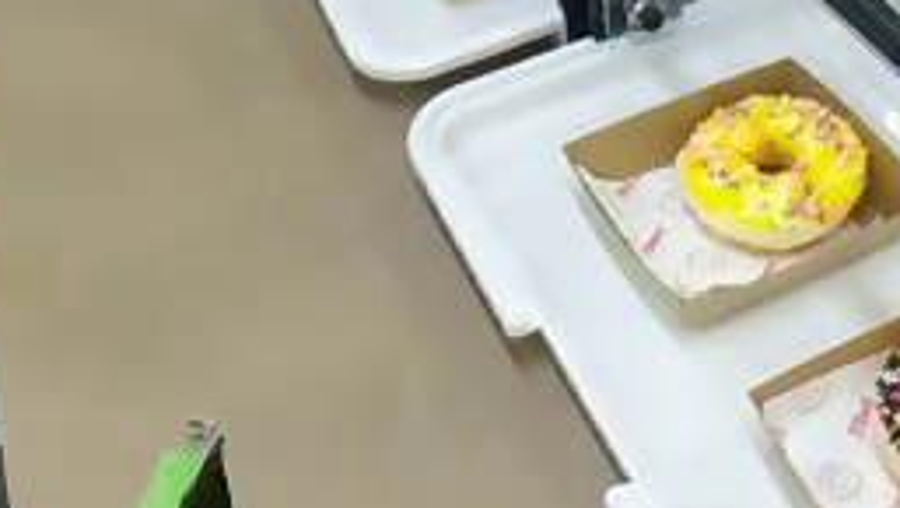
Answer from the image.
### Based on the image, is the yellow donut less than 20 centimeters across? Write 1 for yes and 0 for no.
1

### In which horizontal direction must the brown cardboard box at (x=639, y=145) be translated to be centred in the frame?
left

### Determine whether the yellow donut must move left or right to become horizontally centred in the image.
left

